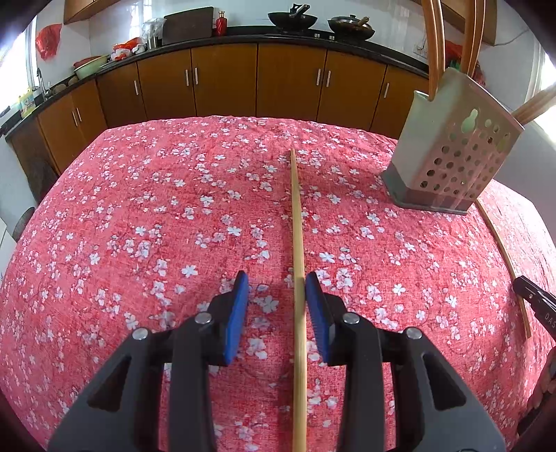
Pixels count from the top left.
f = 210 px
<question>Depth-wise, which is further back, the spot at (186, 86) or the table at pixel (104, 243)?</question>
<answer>The spot at (186, 86)</answer>
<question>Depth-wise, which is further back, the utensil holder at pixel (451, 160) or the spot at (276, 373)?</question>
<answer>The utensil holder at pixel (451, 160)</answer>
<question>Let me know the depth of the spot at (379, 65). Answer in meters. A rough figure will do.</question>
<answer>About 0.89 meters</answer>
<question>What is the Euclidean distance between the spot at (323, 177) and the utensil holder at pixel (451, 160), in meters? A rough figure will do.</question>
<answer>About 0.13 meters</answer>
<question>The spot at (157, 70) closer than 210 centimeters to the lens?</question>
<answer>Yes</answer>
